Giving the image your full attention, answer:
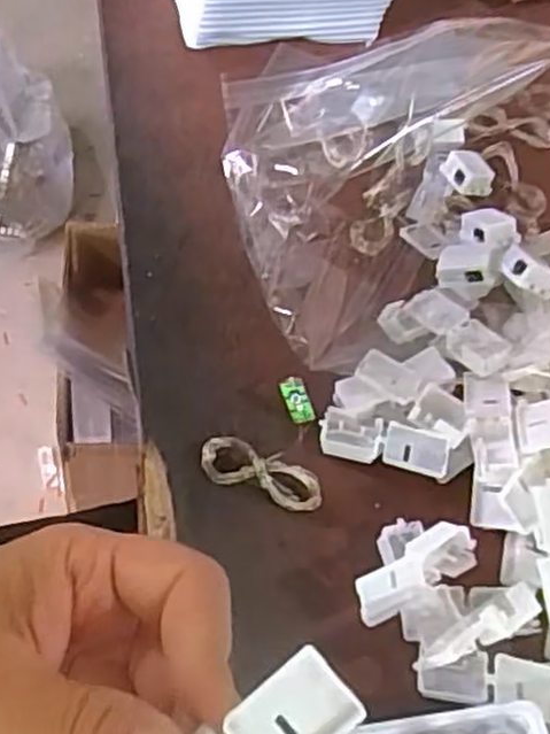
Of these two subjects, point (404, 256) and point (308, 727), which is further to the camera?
point (404, 256)

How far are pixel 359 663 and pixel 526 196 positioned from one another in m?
0.260

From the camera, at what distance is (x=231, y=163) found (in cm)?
40.5

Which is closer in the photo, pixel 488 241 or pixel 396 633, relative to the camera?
pixel 396 633

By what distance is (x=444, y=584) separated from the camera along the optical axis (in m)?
0.349

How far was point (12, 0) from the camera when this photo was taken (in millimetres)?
1522

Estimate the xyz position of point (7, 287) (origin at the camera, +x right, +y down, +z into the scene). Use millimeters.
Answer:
(-402, -121, 1166)

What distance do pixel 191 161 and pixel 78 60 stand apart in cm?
113.0

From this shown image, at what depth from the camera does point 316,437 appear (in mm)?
374

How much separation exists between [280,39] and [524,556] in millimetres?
337

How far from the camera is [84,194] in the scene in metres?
1.289

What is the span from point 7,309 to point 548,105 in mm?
881

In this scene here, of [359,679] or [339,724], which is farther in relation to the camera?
[359,679]

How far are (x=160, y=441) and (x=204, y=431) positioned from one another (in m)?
0.022

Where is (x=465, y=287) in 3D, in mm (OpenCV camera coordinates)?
(93, -41, 407)

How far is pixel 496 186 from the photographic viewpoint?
0.458 m

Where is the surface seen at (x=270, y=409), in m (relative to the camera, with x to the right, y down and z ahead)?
(-0.003, 0.018, 0.381)

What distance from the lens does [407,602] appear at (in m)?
0.340

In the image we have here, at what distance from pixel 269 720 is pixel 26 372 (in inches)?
41.61

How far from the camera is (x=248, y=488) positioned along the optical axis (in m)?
0.360

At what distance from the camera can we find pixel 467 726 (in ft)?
1.000

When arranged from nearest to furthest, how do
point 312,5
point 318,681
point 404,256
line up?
point 318,681 → point 404,256 → point 312,5

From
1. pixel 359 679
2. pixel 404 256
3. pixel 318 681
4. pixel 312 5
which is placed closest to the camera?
pixel 318 681
